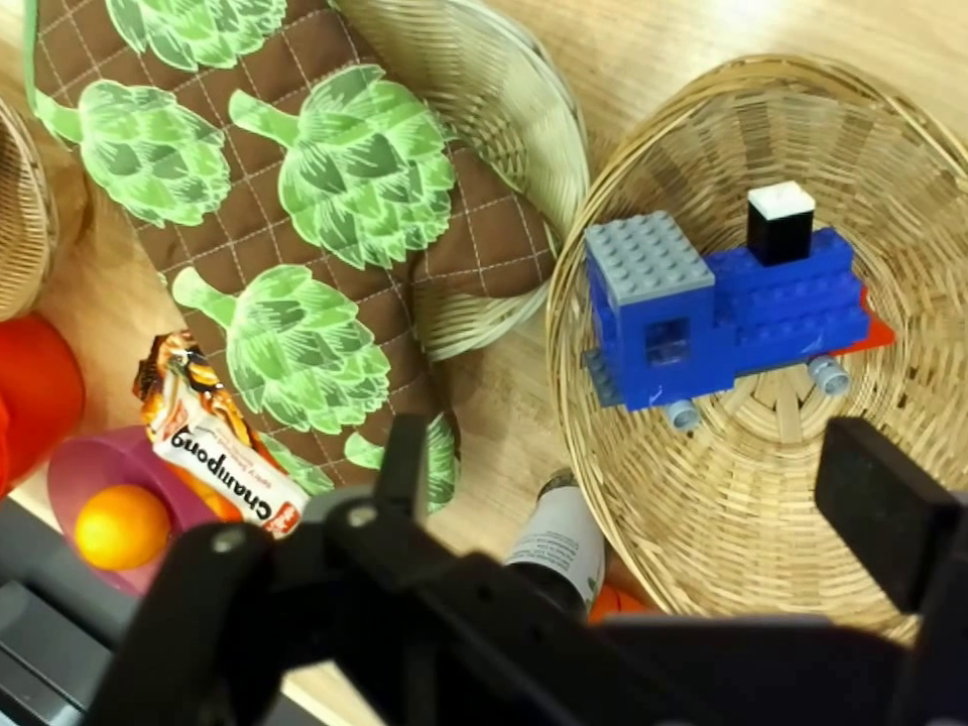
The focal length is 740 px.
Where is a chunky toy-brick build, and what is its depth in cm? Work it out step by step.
Location: (719, 316)
Edge pixels: (597, 336), (858, 279)
Size in pixels = sqrt((858 - 597)^2 + (336 - 279)^2) = 267 px
True size: about 9.5 cm
Distance = focal length * true size / size in pixels = 740 * 9.5 / 267 = 26.3 cm
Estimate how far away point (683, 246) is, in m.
0.256
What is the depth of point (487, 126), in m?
0.340
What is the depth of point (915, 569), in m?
0.127
